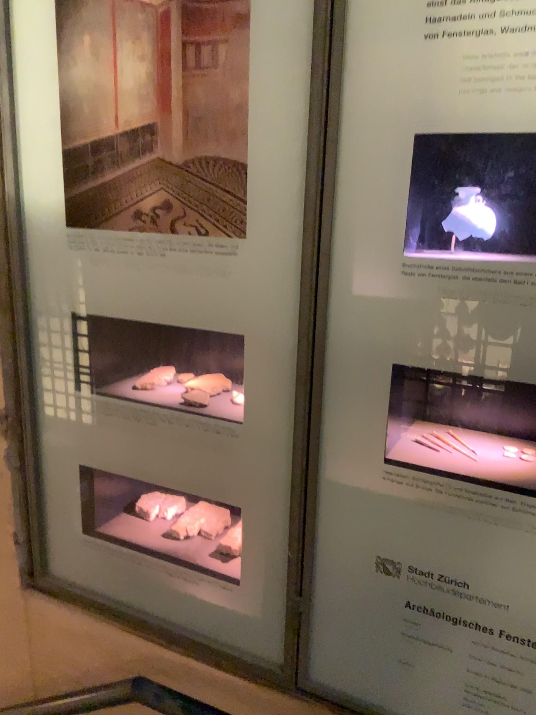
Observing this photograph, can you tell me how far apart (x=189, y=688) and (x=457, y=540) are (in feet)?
2.05

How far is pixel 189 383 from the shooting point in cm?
122

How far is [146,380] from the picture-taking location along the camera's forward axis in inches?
49.3

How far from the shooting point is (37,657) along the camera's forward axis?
52.5 inches

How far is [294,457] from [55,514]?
1.96ft

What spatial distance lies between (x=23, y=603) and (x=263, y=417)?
761 mm

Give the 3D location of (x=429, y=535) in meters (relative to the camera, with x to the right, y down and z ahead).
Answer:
(0.23, 0.26, 0.89)

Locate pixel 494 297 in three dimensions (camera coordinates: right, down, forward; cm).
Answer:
(29, -8, 78)

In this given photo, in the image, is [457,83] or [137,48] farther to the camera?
[137,48]

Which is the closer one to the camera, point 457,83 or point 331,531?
point 457,83

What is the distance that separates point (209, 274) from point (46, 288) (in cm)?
36

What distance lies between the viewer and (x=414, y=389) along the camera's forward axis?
2.82 ft

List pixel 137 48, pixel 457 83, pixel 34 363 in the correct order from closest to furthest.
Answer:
pixel 457 83
pixel 137 48
pixel 34 363

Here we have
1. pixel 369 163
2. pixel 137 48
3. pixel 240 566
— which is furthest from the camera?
pixel 240 566

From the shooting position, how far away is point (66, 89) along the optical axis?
3.34 ft

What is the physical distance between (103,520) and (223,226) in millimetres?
692

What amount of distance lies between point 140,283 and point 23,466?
49 centimetres

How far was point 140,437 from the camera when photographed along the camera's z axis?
1110 millimetres

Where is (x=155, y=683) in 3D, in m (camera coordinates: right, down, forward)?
(-0.22, 0.63, 1.19)

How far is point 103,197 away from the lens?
1.03 meters

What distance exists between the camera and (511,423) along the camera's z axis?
40.1 inches

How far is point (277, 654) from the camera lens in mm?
1064

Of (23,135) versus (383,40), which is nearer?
(383,40)
